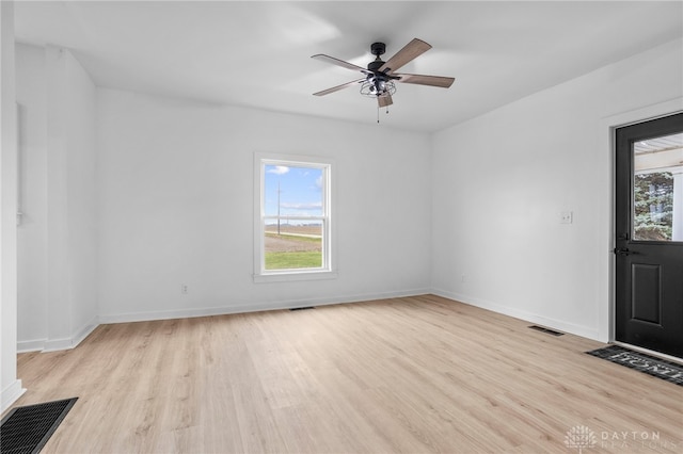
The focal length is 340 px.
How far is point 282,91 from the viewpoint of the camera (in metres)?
4.14

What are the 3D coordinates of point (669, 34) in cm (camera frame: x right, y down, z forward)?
(277, -162, 290)

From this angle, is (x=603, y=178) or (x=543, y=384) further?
(x=603, y=178)

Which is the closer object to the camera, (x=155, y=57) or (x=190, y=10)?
(x=190, y=10)

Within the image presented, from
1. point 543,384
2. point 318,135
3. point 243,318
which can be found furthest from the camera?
point 318,135

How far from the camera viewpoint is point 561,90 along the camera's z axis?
391 cm

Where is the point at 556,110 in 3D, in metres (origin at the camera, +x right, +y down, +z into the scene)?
(2.49, -1.35, 3.98)

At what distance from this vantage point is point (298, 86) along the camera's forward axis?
4000 mm

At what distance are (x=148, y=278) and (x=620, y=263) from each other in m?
5.25

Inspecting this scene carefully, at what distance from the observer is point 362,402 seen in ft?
7.48

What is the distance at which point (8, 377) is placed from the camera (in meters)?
2.26

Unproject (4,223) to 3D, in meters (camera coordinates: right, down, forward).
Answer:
(-2.16, -0.02, 2.21)

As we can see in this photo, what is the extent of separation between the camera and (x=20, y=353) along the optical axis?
3.10 meters

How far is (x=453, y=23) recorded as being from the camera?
2.75 metres

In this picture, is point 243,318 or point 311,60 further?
point 243,318

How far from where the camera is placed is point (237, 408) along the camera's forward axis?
2.19 meters

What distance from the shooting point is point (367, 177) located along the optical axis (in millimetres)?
5570

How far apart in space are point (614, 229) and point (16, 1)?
5.47 m

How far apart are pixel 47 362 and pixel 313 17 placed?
3580 millimetres

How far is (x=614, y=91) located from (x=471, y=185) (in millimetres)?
2099

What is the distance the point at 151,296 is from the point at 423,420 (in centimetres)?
363

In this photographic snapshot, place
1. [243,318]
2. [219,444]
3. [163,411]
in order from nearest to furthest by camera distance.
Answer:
1. [219,444]
2. [163,411]
3. [243,318]

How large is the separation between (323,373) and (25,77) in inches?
149
